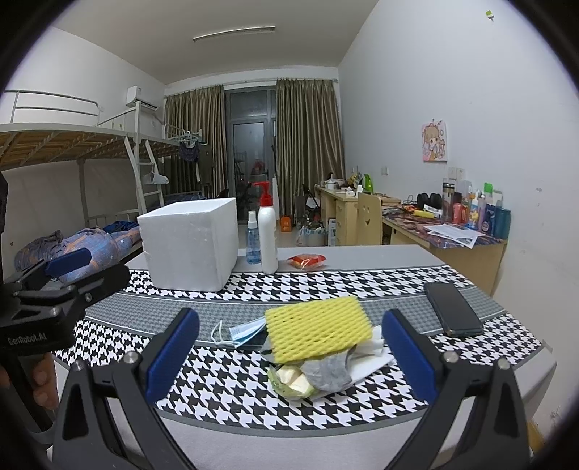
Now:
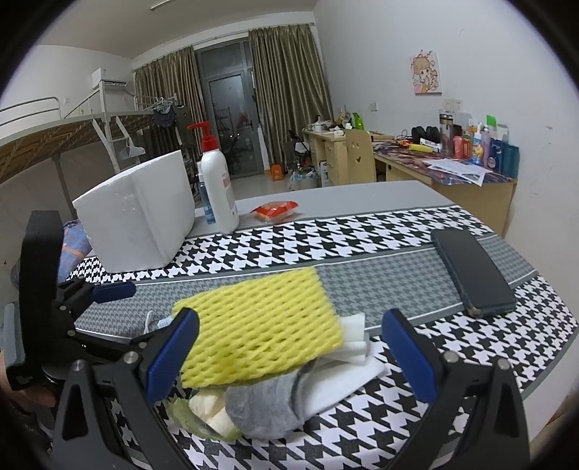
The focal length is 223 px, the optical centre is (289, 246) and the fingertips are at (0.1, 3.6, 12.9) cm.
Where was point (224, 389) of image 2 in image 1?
[301, 363]
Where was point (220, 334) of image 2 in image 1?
[302, 328]
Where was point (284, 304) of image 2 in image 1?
[340, 314]
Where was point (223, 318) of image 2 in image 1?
[303, 320]
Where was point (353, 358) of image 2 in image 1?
[375, 351]
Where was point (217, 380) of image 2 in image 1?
[300, 355]
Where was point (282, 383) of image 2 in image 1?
[339, 357]
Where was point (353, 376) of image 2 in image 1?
[374, 363]
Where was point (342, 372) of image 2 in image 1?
[367, 360]
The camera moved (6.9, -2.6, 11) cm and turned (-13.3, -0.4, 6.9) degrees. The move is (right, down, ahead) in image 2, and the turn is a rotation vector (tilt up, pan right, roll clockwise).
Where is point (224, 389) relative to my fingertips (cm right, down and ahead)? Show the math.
Same point in image 1: (301, 363)
Lens distortion: too large to triangulate
Estimated depth ≈ 12.2 cm
Right of the camera ≈ -4.4 cm
Down from the camera ≈ 9.6 cm
Offset = (right, down, depth) - fingertips = (-4.4, 9.6, 12.2) - (0.1, 3.6, 12.9) = (-4.5, 6.0, -0.7) cm
Between the fingers? no
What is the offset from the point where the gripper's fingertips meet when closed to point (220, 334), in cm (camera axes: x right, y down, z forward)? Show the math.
Same point in image 1: (302, 328)
Lens distortion: too large to triangulate
Estimated depth ≈ 13.2 cm
Right of the camera ≈ -4.6 cm
Down from the camera ≈ 5.8 cm
Offset = (right, down, depth) - fingertips = (-4.6, 5.8, 13.2) - (0.1, 3.6, 12.9) = (-4.7, 2.2, 0.3) cm
Between the fingers? no
